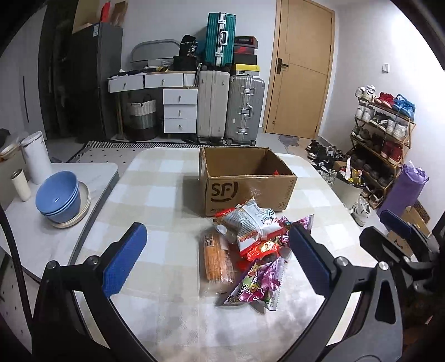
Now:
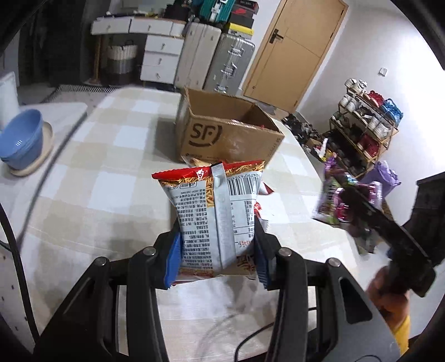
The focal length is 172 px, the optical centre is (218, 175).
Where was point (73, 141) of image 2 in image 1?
[110, 202]
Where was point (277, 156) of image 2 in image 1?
[297, 193]
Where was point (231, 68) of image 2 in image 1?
[247, 108]
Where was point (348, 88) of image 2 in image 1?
[359, 99]
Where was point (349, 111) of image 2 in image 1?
[366, 122]
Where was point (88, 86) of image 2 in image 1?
[115, 142]
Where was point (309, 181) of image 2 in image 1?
[332, 210]
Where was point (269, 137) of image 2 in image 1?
[282, 182]
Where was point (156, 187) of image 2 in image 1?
[186, 241]
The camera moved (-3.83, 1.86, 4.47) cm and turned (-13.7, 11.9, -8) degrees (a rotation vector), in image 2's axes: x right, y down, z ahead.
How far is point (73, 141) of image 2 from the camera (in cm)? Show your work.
In image 1: (110, 202)
Lens distortion: too large to triangulate
Estimated depth ≈ 29.4 cm
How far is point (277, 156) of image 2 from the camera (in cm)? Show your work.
In image 1: (297, 193)
Lens distortion: too large to triangulate
Estimated depth ≈ 51.4 cm
